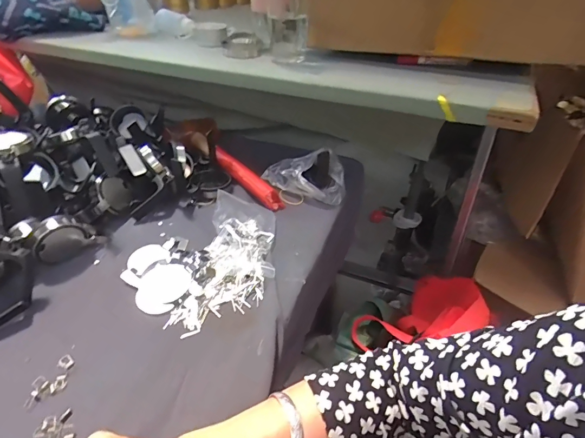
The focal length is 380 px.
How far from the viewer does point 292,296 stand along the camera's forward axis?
19.53 inches

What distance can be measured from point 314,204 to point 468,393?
412mm

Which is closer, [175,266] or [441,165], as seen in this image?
[175,266]

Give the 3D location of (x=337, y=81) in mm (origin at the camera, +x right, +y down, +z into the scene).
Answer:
(70, -215, 593)

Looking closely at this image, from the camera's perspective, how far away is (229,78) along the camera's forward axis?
2.095 ft

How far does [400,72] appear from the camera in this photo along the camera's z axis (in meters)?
0.639

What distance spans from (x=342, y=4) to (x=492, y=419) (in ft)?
2.522

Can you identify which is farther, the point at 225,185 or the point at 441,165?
the point at 441,165

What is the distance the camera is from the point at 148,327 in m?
0.456

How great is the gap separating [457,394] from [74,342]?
40.5 centimetres

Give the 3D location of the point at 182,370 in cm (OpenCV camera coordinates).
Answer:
(-12.3, 17.0, 42.7)

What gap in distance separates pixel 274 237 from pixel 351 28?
0.555m

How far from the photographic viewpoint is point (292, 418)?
336 millimetres

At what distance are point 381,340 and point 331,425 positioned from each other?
18.25 inches

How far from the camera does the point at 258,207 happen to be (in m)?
0.591

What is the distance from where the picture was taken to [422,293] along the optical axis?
79.8 centimetres

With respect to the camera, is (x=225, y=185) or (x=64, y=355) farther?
(x=225, y=185)

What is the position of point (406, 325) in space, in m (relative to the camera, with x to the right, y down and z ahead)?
(0.221, 0.207, 0.738)

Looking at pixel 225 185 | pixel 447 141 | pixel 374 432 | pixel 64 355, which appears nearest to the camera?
pixel 374 432

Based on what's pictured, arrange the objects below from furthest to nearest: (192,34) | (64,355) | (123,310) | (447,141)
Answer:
1. (447,141)
2. (192,34)
3. (123,310)
4. (64,355)

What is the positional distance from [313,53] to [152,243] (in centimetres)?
42.7

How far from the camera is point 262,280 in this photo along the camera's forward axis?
51.3 centimetres

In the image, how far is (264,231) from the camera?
588 mm
